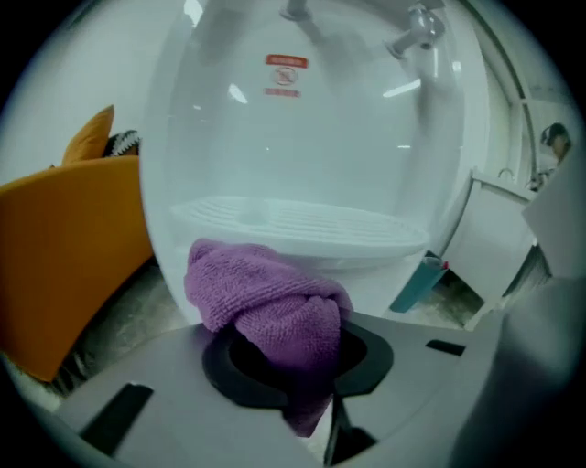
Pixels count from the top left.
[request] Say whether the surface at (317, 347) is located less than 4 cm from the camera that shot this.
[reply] no
